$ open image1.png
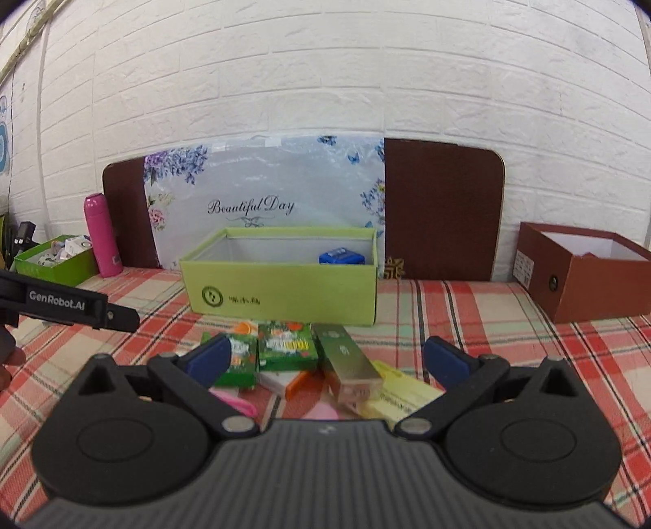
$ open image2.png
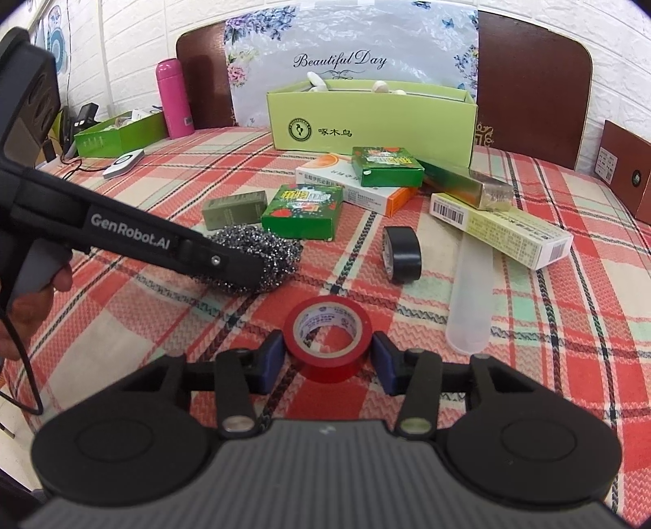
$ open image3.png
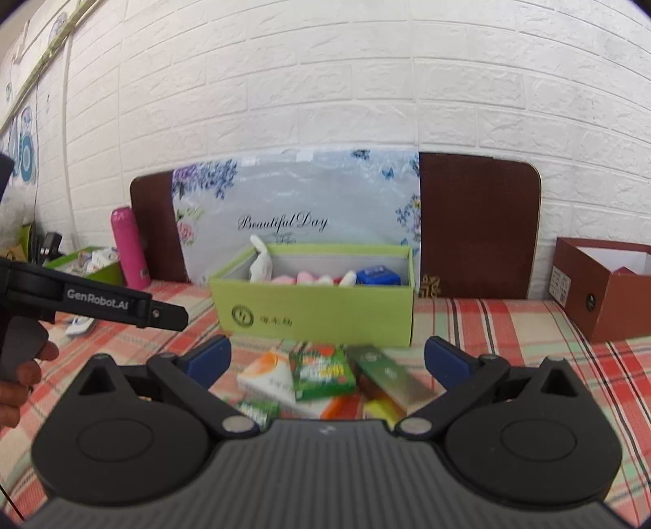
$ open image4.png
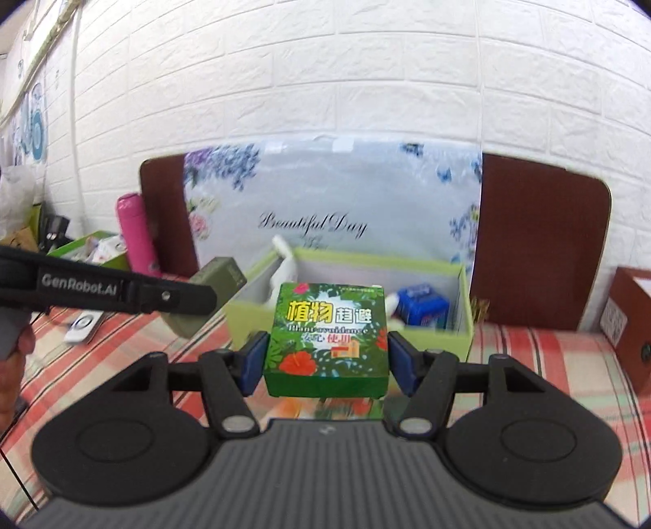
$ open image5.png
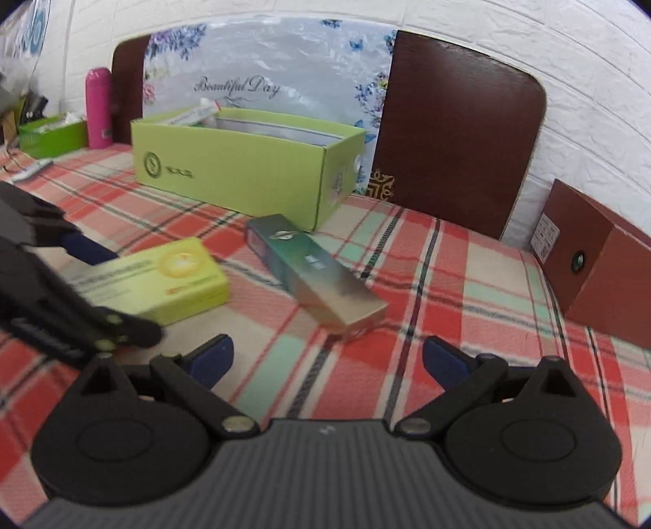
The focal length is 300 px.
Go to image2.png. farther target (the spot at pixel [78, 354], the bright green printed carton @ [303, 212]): bright green printed carton @ [303, 212]
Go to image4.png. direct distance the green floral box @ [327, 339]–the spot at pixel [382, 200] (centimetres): 30.2
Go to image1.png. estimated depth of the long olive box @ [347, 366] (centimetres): 26.2
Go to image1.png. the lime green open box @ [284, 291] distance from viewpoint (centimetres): 39.3
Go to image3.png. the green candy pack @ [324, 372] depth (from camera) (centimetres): 29.2
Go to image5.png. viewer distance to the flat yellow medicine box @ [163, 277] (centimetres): 18.9
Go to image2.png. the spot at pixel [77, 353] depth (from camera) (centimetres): 15.7
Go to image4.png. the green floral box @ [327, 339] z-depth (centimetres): 13.0
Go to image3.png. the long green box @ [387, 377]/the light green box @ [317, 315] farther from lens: light green box
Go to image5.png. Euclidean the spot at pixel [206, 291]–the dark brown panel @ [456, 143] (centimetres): 34.3
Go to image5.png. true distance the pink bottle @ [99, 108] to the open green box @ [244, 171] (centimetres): 53.0
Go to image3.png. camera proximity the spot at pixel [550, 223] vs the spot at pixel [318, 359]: spot at pixel [318, 359]
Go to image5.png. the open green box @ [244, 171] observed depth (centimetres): 28.7
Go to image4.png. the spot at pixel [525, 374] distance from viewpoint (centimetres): 7.2
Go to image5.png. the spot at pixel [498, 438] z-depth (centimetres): 4.6
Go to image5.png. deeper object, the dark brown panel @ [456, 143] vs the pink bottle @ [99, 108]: pink bottle
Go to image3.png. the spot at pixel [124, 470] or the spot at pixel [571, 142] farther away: spot at pixel [571, 142]
